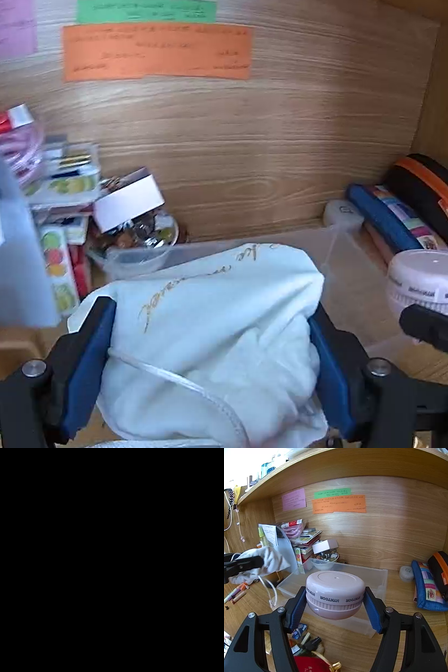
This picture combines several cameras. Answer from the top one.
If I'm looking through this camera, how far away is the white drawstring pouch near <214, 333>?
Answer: Approximately 9.6 centimetres.
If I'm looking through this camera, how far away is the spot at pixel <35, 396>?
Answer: Approximately 6.3 centimetres.
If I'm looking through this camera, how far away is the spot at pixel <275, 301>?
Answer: Approximately 10.3 centimetres.
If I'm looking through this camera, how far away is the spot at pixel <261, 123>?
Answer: Approximately 40.4 centimetres.
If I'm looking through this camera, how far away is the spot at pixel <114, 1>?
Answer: Approximately 26.6 centimetres.
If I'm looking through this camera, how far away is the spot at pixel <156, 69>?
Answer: Approximately 32.5 centimetres.
